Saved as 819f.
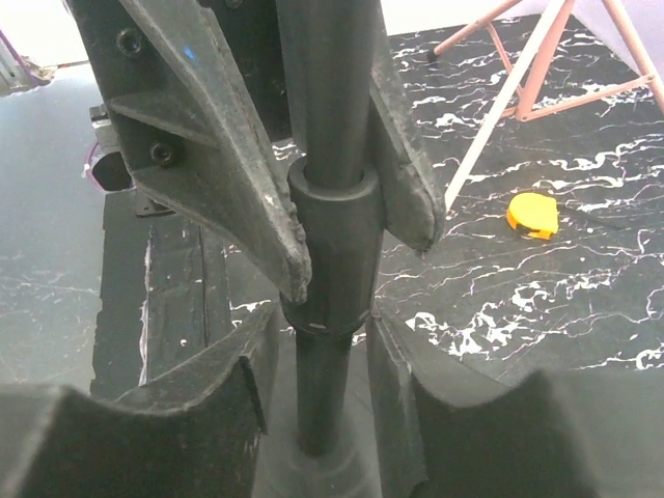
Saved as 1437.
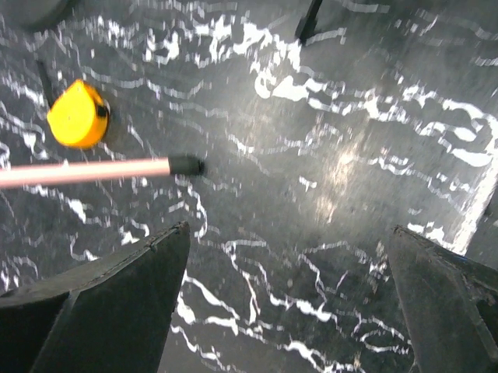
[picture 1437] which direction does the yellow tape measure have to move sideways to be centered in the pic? right
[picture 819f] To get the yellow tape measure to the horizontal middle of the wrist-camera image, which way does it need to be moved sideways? left
